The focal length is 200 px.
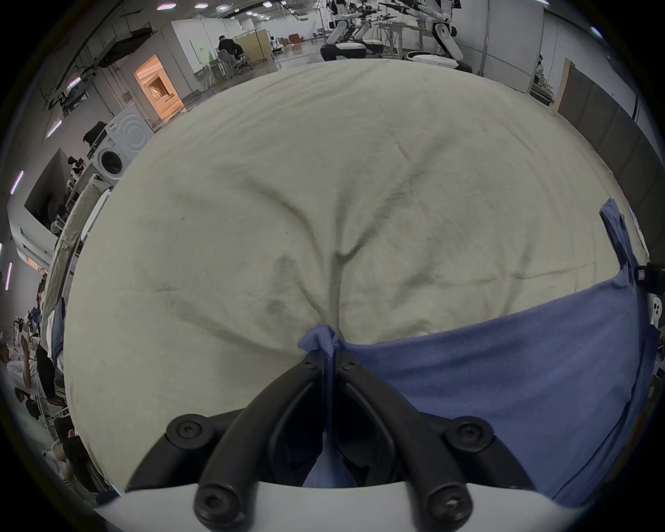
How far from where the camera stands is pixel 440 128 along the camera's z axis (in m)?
0.157

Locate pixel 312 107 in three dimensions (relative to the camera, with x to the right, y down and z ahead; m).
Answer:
(-0.028, -0.213, 0.206)

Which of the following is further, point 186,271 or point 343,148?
point 343,148

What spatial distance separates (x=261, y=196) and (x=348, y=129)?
0.111 meters

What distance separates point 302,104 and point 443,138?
0.655 ft

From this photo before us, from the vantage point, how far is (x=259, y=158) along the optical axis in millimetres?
165

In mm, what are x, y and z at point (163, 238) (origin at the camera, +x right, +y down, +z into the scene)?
(-166, -28, 146)

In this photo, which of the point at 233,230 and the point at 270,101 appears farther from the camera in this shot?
the point at 270,101

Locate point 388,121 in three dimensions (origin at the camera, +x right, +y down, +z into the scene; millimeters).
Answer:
(60, -155, 167)

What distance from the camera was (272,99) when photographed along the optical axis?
0.842ft

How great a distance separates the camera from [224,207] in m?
0.144

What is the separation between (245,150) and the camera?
17.9 centimetres

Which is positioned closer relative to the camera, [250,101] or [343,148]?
[343,148]

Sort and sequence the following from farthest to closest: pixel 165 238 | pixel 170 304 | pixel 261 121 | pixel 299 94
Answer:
pixel 299 94 → pixel 261 121 → pixel 165 238 → pixel 170 304

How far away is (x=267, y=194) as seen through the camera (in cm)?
14.4

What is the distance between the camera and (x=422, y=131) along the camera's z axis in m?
0.155

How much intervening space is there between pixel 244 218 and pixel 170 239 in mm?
85

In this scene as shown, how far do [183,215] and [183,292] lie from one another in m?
0.084

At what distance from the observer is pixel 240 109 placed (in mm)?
266

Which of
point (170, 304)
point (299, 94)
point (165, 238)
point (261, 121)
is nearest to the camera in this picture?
point (170, 304)

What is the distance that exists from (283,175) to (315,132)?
71 mm

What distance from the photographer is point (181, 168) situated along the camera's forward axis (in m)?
0.203

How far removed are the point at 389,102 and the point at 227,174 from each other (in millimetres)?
222
